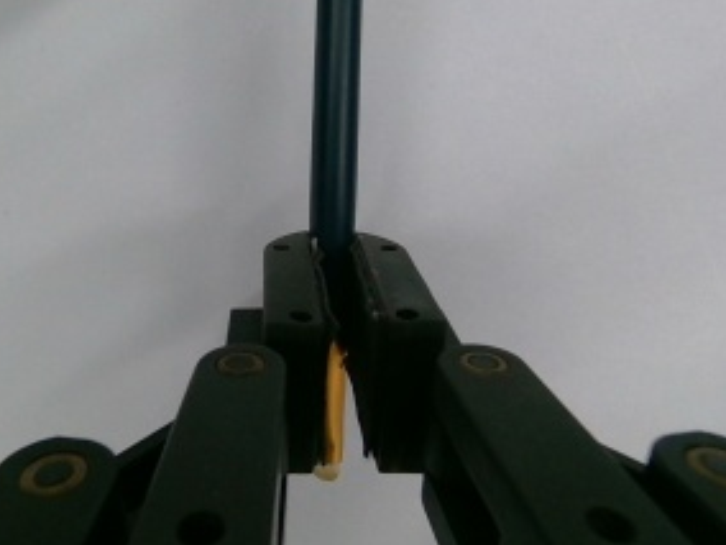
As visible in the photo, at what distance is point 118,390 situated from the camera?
128 mm

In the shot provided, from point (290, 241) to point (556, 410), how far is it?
60 mm

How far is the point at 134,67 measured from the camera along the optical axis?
0.11 meters

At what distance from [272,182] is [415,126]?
0.04 m

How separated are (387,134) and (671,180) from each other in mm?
73

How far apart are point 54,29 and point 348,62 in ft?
0.22

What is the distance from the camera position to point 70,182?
0.378 ft

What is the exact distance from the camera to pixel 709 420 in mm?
167

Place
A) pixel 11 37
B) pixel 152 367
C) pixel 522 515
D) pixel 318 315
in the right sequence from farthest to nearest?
1. pixel 152 367
2. pixel 11 37
3. pixel 318 315
4. pixel 522 515

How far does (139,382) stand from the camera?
129 mm

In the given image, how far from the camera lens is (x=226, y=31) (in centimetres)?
11.6

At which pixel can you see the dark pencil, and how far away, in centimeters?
(336,118), 8.9 centimeters

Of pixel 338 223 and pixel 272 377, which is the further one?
pixel 338 223

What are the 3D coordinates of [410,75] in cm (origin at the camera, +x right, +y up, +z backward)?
(1.0, 4.4, -12.7)

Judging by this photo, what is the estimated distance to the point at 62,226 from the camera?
0.12 meters

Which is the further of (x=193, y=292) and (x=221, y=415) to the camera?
(x=193, y=292)

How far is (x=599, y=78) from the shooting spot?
5.37 inches

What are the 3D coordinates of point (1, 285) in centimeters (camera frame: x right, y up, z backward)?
(-8.2, -0.3, -11.6)
